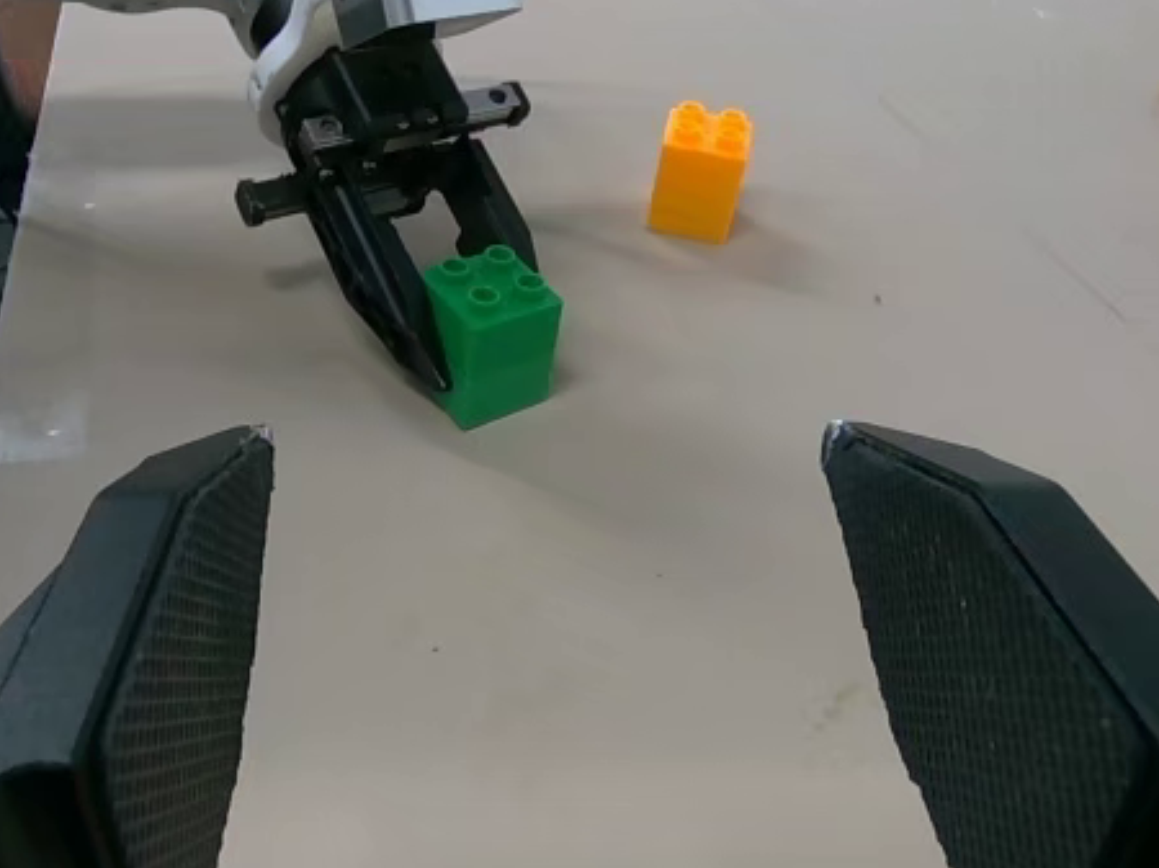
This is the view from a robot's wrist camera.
Horizontally in the image, the orange-yellow cube @ (704,153) is, relative to the green cube @ (498,310), to the right.
Toward the orange-yellow cube @ (704,153), the green cube @ (498,310) must move in the image in this vertical direction: up.
